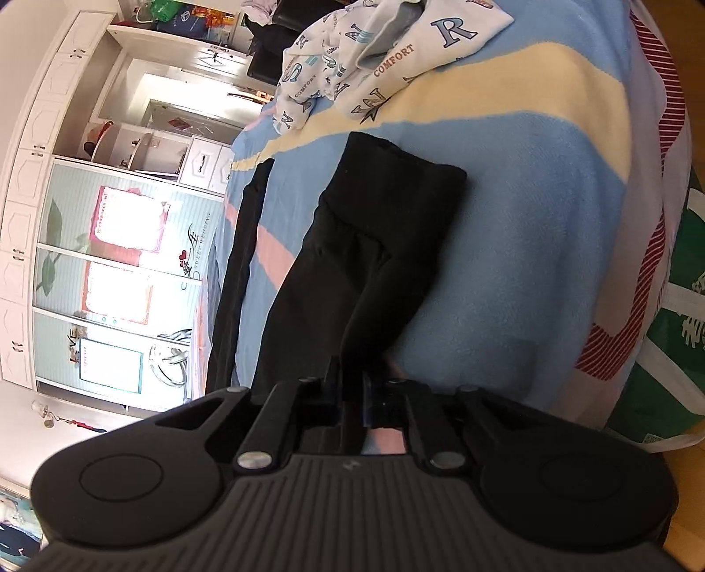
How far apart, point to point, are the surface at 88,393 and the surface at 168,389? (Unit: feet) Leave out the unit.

2.7

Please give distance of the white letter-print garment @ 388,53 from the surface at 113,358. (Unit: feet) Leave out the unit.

10.0

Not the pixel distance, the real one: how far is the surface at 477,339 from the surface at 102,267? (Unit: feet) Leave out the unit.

9.3

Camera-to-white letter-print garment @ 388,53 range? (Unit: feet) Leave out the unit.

0.6

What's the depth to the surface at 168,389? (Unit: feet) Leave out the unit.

8.3

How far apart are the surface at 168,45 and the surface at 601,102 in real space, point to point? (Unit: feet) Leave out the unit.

9.9

